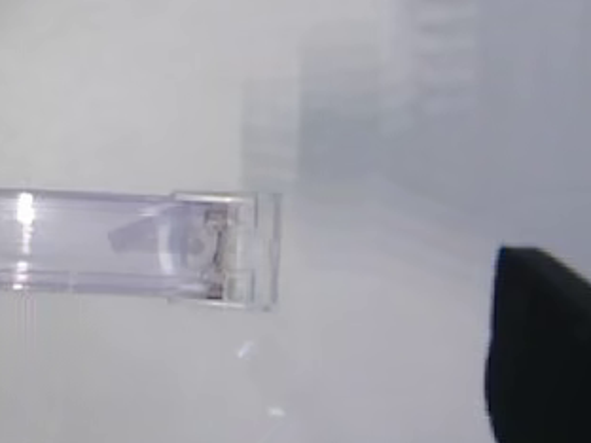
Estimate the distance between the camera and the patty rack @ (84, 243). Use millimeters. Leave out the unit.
321
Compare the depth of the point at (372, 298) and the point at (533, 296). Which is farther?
point at (372, 298)
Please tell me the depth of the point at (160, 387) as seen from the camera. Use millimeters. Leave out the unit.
332
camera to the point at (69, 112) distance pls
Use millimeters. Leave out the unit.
313
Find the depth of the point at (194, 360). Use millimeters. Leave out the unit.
330
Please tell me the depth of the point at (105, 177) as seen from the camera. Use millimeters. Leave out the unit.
317
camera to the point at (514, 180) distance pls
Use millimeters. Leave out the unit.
321
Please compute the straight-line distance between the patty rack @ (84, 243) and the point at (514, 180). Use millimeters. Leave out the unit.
150
